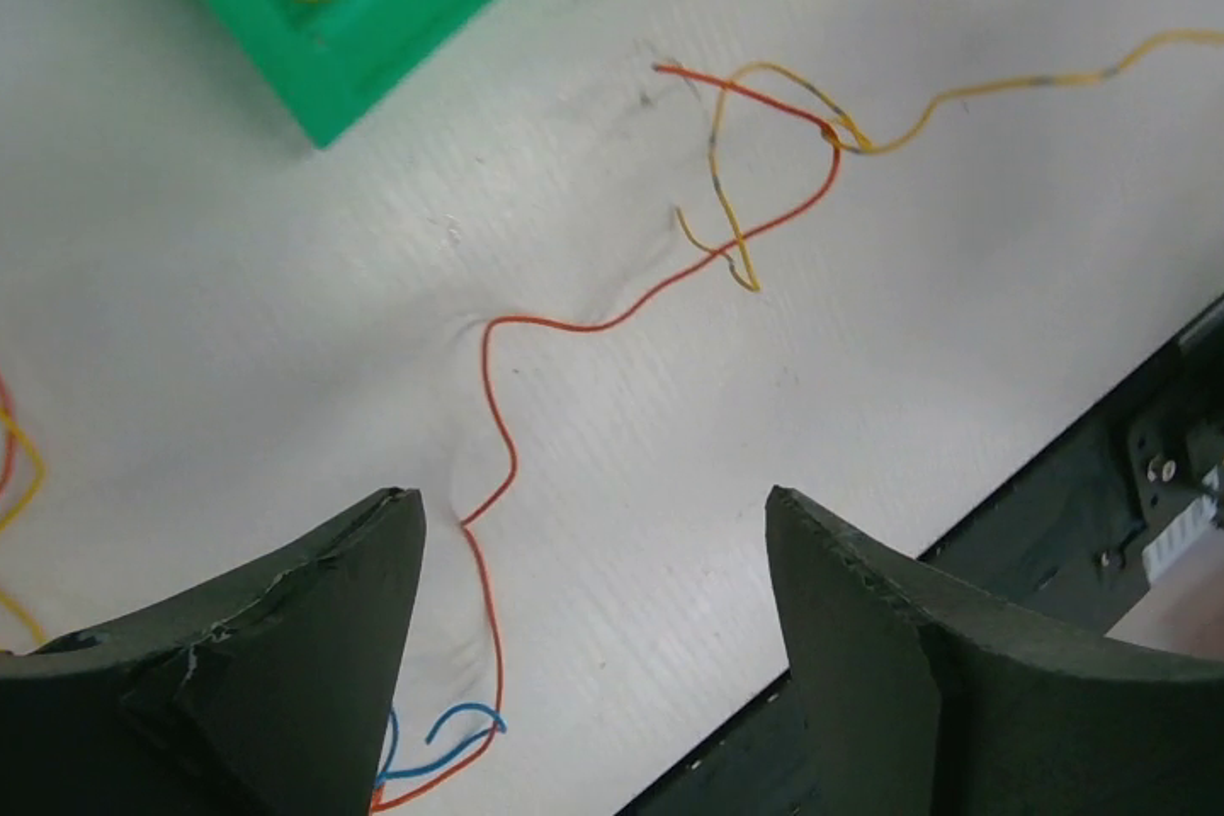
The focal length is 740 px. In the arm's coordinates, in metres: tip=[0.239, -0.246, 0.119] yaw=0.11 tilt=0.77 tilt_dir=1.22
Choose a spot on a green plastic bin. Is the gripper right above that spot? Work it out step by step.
Green plastic bin: at (332, 50)
Where the gripper would land: (464, 406)
Error right in the image ≈ -0.039 m
Error up in the image ≈ 0.093 m
Image right, in the arm's axes = (cos(yaw), sin(yaw)) = (cos(0.11), sin(0.11)) = (0.994, 0.110)
Image up, in the arm's axes = (-sin(yaw), cos(yaw)) = (-0.110, 0.994)
Move = error right × image right + error up × image up = -0.039 × (0.994, 0.110) + 0.093 × (-0.110, 0.994) = (-0.049, 0.088) m
Target = tip + move = (0.239, -0.246) + (-0.049, 0.088) = (0.190, -0.158) m
Length of the move = √((-0.049)² + 0.088²) = 0.101 m
Lined up (within 0.02 m)? 0.101 ≥ 0.02, so no
